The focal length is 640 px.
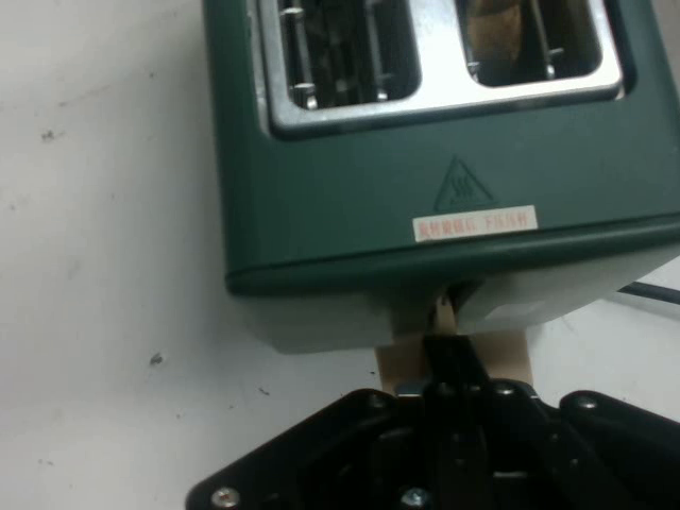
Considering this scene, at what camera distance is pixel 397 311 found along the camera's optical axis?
20.7 cm

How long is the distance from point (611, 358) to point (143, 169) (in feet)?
0.84

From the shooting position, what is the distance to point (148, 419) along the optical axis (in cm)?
30.8

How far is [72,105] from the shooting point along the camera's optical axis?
1.155 ft

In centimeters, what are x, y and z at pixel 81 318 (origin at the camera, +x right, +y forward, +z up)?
(-12.8, 32.1, -3.2)

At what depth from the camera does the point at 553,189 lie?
0.552 ft

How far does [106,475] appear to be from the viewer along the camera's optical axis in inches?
11.87

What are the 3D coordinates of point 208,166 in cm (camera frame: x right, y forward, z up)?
(-7.0, 34.2, 4.7)

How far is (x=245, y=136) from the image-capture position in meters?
0.17

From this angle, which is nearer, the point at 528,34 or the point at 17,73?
the point at 528,34

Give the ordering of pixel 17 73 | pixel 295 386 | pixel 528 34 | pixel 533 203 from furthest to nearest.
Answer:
pixel 17 73 > pixel 295 386 > pixel 528 34 > pixel 533 203

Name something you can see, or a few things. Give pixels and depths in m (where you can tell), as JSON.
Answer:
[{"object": "toast", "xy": [499, 32], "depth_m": 0.193}, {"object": "lever", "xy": [510, 356]}, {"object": "toaster", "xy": [425, 181], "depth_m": 0.169}]

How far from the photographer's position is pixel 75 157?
0.34 meters

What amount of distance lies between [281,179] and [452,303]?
6.9 cm

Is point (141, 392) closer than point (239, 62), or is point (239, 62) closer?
point (239, 62)

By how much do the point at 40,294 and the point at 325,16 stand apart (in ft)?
0.70

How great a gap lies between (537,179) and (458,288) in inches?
1.46

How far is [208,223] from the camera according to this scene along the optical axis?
1.094 feet
